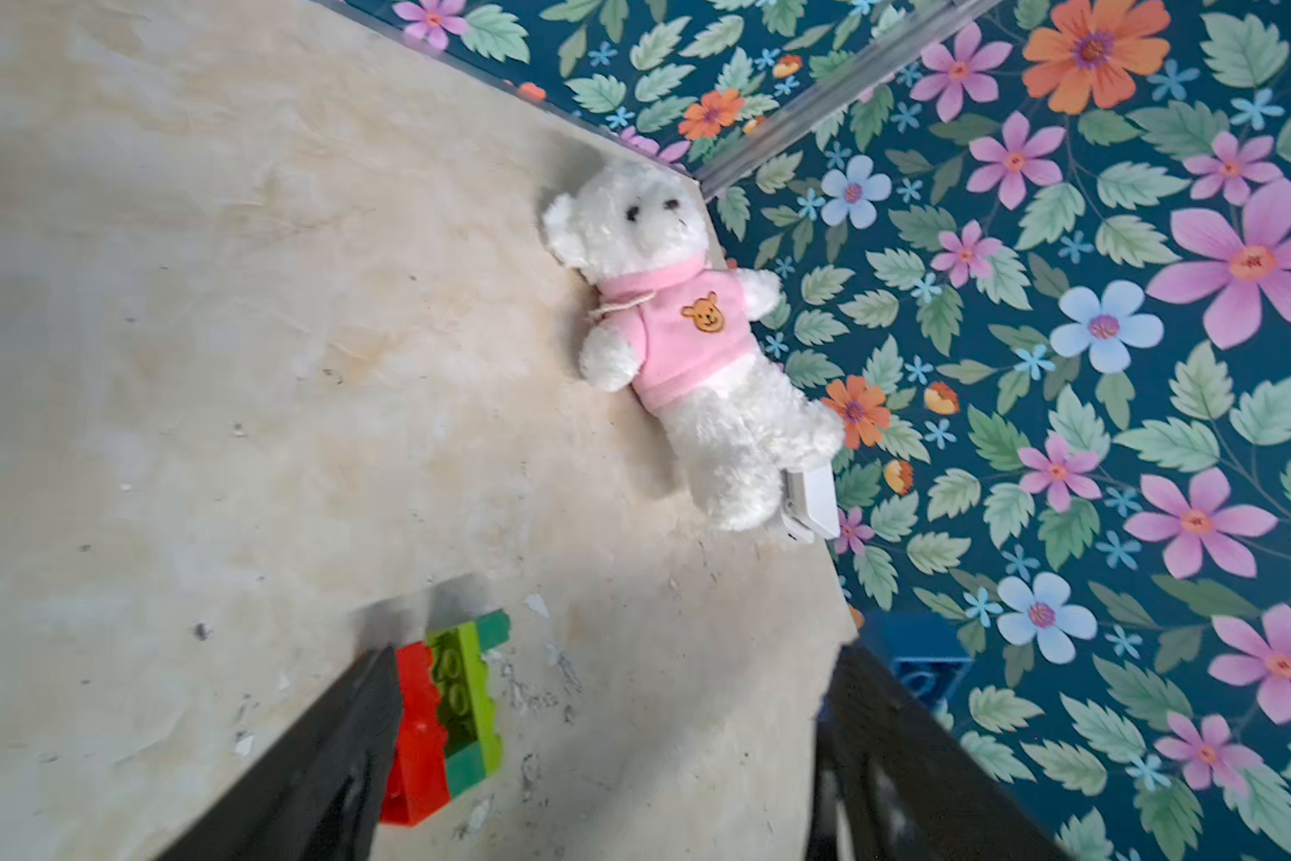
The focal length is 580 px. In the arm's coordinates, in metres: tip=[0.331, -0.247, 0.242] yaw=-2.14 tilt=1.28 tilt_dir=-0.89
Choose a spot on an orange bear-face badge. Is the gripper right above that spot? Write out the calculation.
Orange bear-face badge: pixel (708, 317)
Where the gripper would land: (186, 767)
Gap right in the picture ≈ 0.231 m
Gap up in the picture ≈ 0.299 m
Picture right, in the arm's axes = (cos(yaw), sin(yaw)) = (cos(-2.14), sin(-2.14)) = (-0.539, -0.842)
Picture up, in the arm's axes = (-sin(yaw), cos(yaw)) = (0.842, -0.539)
Move = gap right × picture right + gap up × picture up = 0.231 × (-0.539, -0.842) + 0.299 × (0.842, -0.539) = (0.127, -0.356) m
Goal = tip + move = (0.331, -0.247) + (0.127, -0.356) = (0.458, -0.603) m
Distance to move = √(0.127² + (-0.356)²) = 0.378 m
Lined up (within 0.02 m)? 0.378 ≥ 0.02, so no
